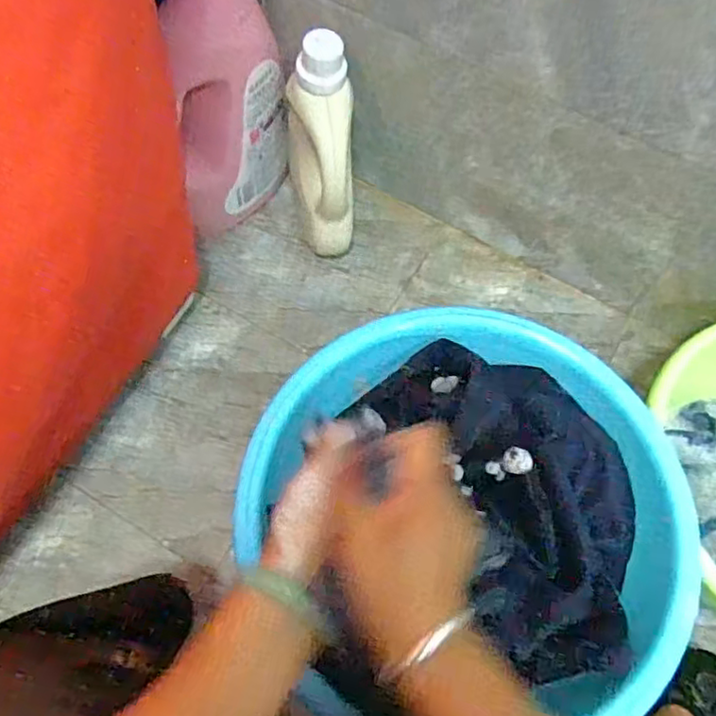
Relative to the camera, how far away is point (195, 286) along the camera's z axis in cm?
85.9

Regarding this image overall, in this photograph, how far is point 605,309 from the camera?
2.992ft

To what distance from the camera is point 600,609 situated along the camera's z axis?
1.636 feet

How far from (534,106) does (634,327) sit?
0.35 metres

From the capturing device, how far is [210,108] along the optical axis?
76.4 cm

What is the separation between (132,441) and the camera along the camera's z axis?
79.7cm

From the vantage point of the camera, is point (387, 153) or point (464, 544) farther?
point (387, 153)

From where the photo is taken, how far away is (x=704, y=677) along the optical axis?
676 millimetres

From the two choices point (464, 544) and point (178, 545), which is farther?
point (178, 545)

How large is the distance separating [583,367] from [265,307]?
18.68 inches

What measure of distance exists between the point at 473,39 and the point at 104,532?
702 mm

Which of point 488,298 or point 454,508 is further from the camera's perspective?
point 488,298

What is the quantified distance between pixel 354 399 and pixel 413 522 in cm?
25.6

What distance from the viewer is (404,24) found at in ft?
2.37

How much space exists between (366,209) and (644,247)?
399 millimetres

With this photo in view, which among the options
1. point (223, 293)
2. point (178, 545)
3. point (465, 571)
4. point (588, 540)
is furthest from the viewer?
point (223, 293)

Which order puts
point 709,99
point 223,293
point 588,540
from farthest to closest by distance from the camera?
point 223,293 > point 709,99 > point 588,540

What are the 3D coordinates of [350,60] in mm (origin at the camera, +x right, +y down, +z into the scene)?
(-9, -378, 807)

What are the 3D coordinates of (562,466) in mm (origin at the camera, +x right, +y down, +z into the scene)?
(178, 94, 550)

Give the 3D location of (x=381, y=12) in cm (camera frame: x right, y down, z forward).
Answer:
(2.6, -39.4, 72.2)

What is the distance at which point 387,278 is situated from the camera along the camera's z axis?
0.93 m

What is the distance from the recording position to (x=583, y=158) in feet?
2.43

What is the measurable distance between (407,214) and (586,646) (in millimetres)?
667
